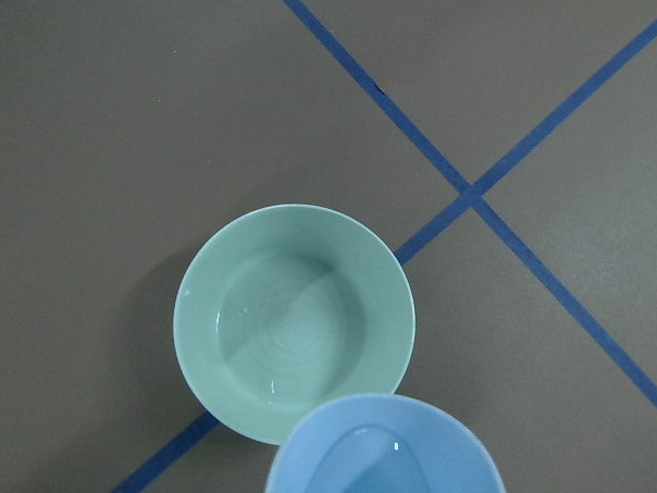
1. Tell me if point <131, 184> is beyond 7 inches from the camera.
Yes.
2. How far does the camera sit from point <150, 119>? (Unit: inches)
12.4 inches.
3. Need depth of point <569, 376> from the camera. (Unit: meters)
0.304 meters.
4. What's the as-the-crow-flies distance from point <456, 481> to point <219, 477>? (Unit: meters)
0.145 meters.
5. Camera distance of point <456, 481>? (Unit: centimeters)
17.4 centimeters.
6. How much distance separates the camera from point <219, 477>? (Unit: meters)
0.267 meters.
